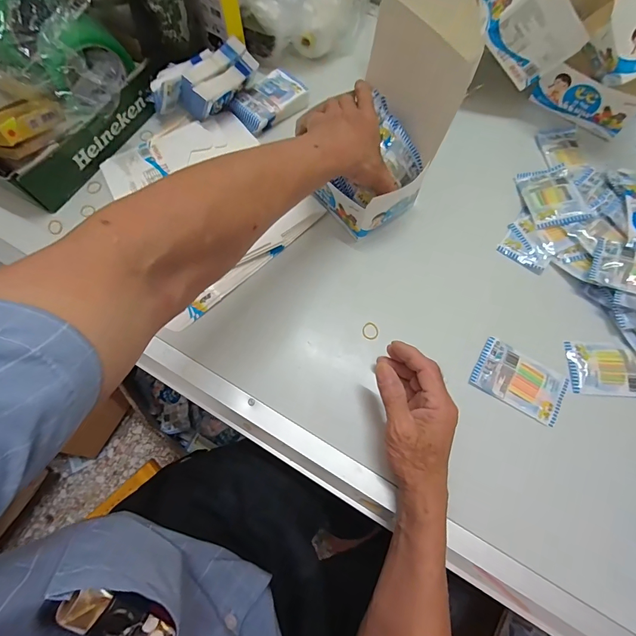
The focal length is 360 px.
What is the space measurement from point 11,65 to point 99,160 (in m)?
0.13

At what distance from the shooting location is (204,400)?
0.44 metres

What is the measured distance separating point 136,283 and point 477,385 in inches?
14.40

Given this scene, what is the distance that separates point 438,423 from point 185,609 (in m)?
0.25

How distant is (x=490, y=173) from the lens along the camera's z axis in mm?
525

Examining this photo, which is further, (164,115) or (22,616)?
(164,115)

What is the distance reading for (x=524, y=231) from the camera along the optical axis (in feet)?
1.58

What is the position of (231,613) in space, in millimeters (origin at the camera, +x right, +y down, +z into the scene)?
(-73, 248, 303)

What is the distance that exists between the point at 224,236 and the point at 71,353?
0.12 metres

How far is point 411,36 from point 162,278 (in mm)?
367

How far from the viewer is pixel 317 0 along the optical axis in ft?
1.75

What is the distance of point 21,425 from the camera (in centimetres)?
15.0

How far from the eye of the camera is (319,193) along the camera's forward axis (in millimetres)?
480

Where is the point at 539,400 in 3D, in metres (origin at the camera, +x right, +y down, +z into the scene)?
(0.249, 0.093, 0.406)

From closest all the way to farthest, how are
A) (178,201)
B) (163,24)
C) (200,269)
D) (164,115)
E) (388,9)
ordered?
(178,201)
(200,269)
(388,9)
(163,24)
(164,115)

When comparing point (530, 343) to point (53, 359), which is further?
point (530, 343)

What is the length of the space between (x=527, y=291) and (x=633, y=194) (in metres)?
0.17

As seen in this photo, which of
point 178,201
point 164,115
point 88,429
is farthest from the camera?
point 88,429

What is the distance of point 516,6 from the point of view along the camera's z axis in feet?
1.46

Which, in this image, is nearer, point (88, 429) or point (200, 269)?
point (200, 269)

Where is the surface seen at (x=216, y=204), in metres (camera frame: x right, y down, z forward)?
(-0.067, -0.075, 0.237)

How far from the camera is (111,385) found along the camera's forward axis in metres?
0.20

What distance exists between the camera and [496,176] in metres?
0.52
